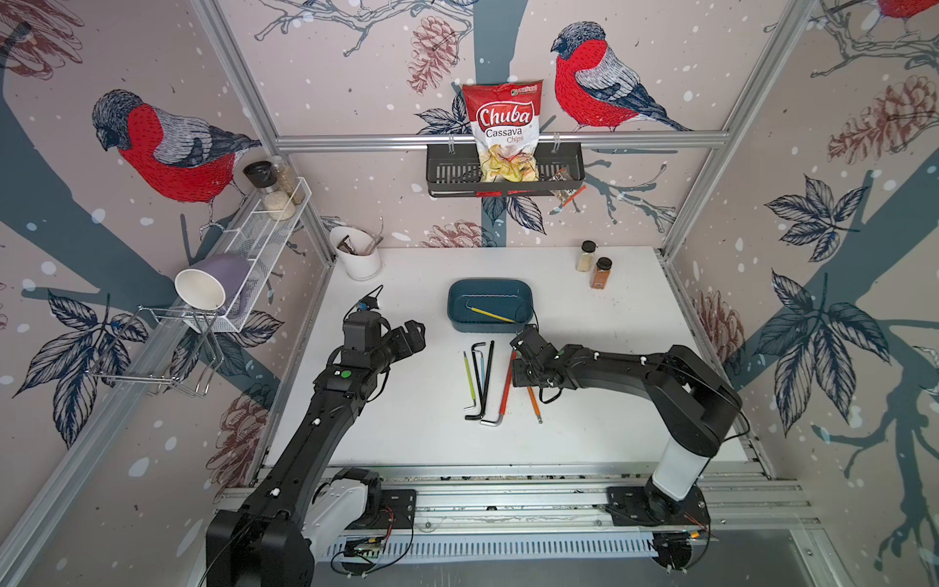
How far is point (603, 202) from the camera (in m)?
1.162
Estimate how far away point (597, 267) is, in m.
1.080
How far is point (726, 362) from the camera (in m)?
0.991
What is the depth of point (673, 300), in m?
1.110
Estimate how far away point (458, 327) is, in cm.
103.8
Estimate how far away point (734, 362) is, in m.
0.964
